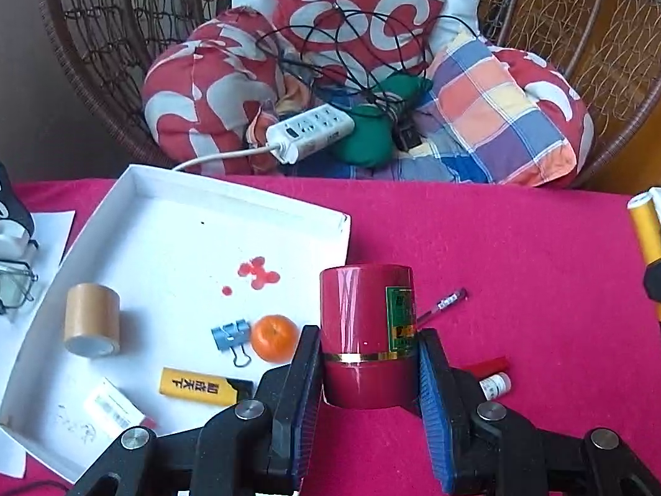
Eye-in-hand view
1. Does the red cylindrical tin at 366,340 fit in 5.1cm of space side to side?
Yep
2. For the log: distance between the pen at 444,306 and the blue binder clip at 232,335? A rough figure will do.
About 21cm
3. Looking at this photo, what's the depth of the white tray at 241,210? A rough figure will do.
About 39cm
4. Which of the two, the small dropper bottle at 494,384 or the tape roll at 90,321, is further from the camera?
The small dropper bottle
